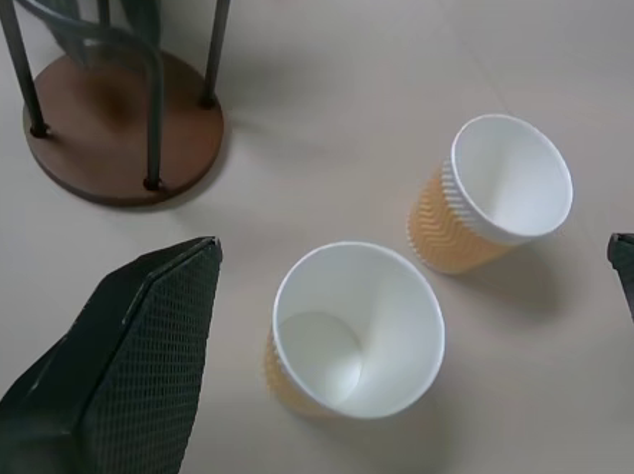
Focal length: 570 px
Edge to edge, the paper cup @ (502, 191) spans 6.9 cm.
The paper cup @ (502, 191) has a depth from the camera of 35.4 cm.
Along its longest axis, the paper cup @ (502, 191) measures 10.2 cm.
